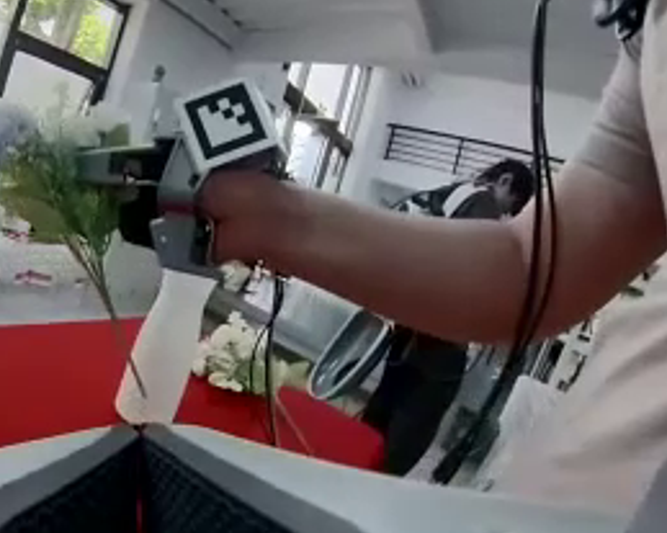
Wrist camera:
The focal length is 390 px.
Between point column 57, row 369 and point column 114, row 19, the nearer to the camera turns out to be point column 57, row 369.
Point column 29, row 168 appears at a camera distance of 0.245 m.
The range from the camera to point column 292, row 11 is 3.159 m.
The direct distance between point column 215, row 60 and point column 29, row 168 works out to 3.899 m.
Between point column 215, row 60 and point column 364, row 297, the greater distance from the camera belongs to point column 215, row 60.
